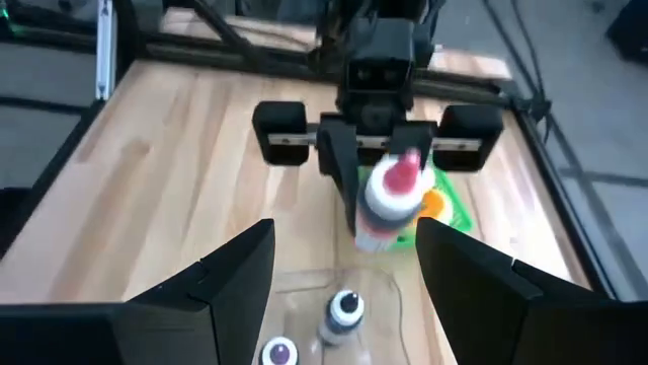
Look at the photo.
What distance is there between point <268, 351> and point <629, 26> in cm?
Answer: 372.5 centimeters.
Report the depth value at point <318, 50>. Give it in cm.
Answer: 63.3 centimeters.
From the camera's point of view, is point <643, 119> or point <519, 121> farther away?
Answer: Point <643, 119>.
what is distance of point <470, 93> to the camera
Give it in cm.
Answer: 63.4 centimeters.
